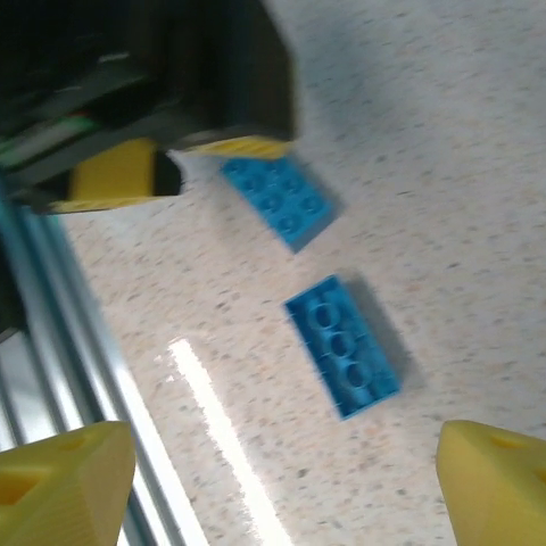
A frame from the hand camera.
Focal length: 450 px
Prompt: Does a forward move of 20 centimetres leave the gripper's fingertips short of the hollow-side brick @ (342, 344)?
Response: no

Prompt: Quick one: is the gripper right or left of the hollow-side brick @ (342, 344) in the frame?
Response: left

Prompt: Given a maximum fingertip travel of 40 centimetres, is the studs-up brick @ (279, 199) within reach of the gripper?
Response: yes

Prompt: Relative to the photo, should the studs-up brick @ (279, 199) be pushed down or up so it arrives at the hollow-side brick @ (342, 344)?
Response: down

